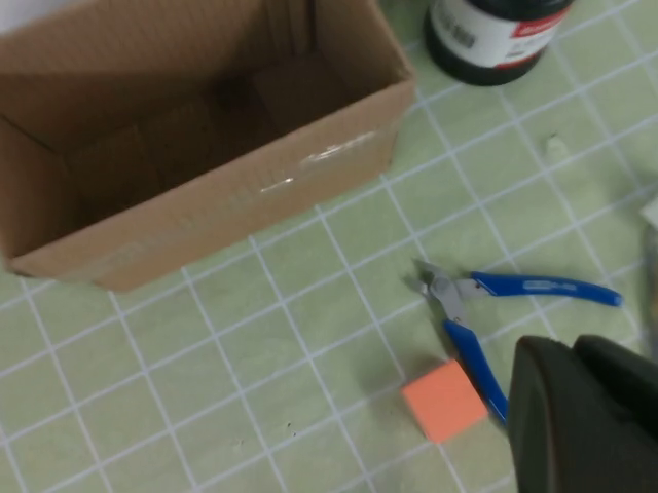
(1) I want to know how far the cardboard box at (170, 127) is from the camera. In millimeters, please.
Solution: Close to 422 millimeters.
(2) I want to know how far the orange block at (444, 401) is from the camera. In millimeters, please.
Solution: Close to 357 millimeters.
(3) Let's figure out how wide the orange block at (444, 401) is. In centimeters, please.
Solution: roughly 3.6 centimeters
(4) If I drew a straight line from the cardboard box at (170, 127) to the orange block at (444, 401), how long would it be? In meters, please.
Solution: About 0.251 meters, straight-line.
